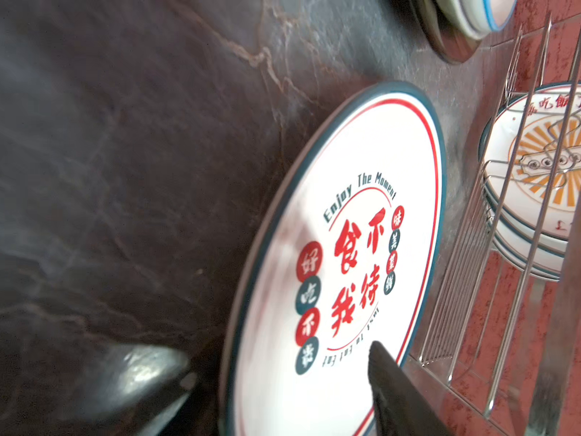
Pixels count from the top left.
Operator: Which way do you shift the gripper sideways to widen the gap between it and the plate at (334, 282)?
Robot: left
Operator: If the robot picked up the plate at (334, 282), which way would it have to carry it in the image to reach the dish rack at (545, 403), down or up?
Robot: down
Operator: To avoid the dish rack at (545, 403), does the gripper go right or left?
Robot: left
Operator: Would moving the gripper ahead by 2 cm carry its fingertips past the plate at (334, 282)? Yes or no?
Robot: no
